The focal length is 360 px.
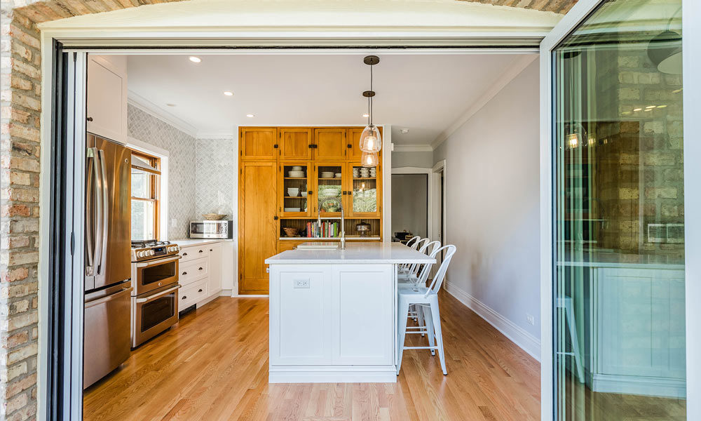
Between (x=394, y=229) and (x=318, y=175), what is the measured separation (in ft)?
9.98

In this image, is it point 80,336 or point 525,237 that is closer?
point 80,336

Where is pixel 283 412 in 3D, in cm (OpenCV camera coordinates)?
(-40, 119, 215)

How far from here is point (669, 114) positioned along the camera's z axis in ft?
3.29

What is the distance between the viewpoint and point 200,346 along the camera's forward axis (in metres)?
3.30

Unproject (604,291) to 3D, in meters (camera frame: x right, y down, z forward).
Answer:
(0.88, 0.28, 1.27)

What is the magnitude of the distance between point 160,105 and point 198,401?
3.62 meters

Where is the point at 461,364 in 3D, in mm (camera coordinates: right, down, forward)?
(870, 1205, 2850)

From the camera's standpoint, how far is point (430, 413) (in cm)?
212

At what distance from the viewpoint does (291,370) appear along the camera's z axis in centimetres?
254

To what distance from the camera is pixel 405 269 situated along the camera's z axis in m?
4.00

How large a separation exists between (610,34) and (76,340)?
256 centimetres

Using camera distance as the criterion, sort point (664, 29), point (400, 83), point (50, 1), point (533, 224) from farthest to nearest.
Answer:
point (400, 83), point (533, 224), point (50, 1), point (664, 29)

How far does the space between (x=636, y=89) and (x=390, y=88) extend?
116 inches

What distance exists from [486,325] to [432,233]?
9.95 ft

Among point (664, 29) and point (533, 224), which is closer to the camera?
point (664, 29)

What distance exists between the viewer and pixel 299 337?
8.34 ft

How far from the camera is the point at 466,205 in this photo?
4945 millimetres

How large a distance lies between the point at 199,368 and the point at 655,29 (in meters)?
3.20

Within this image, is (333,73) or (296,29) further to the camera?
(333,73)

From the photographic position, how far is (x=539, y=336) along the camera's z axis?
2.96 m

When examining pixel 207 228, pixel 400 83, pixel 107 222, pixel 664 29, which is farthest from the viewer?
pixel 207 228

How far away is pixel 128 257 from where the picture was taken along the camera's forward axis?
9.28 ft
